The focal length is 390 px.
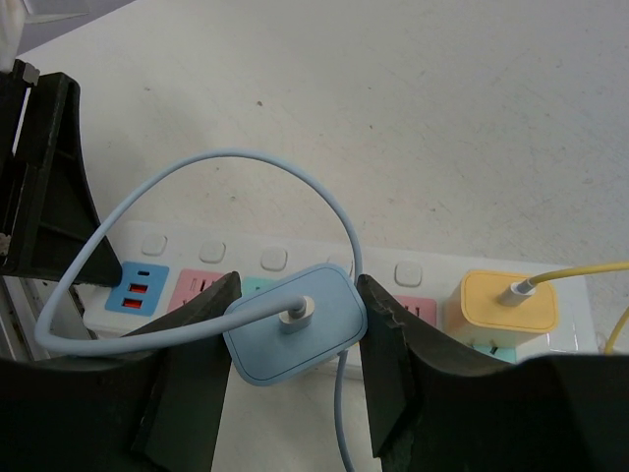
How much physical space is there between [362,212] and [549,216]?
136mm

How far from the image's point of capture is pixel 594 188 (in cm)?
28.4

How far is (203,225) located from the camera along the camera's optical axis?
0.300m

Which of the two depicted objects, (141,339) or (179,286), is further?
(179,286)

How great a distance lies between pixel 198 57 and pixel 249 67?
0.060m

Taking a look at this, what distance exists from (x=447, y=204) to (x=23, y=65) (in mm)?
266

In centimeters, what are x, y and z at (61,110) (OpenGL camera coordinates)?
(-12.4, 6.4, -18.6)

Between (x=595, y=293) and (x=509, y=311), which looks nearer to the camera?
(x=509, y=311)

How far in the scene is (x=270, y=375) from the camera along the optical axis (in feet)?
0.362

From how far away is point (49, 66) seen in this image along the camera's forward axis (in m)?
0.416

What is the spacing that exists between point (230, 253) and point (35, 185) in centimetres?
11.2

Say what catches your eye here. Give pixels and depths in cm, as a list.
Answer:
- light blue charger plug (295, 325): 11.3 cm
- yellow charger (501, 301): 17.4 cm

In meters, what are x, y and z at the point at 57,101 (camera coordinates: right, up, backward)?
(-0.125, 0.068, -0.184)

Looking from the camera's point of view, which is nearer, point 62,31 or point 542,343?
point 542,343

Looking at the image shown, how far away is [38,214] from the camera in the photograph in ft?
0.574

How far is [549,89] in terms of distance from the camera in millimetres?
335

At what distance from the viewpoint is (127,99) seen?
37.8 centimetres

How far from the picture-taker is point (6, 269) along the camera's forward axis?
0.166m
